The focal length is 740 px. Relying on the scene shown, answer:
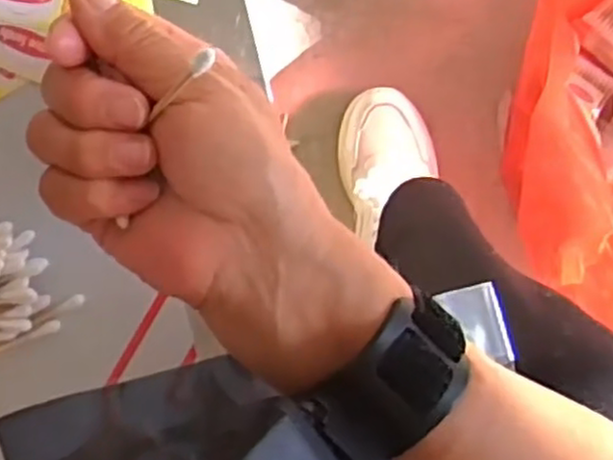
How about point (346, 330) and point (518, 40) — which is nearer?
point (346, 330)

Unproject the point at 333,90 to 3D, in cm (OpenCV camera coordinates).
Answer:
(2.8, -14.6, 76.3)

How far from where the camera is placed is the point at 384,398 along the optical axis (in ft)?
0.771

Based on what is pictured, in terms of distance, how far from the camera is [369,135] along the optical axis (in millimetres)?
710

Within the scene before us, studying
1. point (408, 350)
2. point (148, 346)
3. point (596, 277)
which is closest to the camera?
point (408, 350)

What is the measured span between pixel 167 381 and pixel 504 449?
143 millimetres

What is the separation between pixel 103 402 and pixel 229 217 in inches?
5.06

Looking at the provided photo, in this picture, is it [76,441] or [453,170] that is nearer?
[76,441]

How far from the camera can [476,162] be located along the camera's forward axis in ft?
2.521

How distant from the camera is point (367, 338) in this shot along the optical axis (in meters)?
0.239

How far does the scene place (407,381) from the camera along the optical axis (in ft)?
0.767

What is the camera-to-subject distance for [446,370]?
0.241 m

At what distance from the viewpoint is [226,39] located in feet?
0.981

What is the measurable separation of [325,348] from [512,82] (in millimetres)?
567

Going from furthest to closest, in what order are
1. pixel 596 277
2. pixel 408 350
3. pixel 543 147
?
1. pixel 543 147
2. pixel 596 277
3. pixel 408 350

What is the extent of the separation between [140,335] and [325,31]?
1.676 ft

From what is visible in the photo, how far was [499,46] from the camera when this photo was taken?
0.745m

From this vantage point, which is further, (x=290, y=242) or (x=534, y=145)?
(x=534, y=145)

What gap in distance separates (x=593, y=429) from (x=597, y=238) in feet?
1.296

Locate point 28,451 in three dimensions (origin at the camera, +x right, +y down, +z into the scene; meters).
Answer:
(-0.118, 0.094, 0.319)

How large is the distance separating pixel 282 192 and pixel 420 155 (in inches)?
20.04

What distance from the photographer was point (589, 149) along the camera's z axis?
60.7 centimetres

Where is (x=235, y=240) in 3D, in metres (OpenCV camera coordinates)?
(-0.023, 0.003, 0.236)
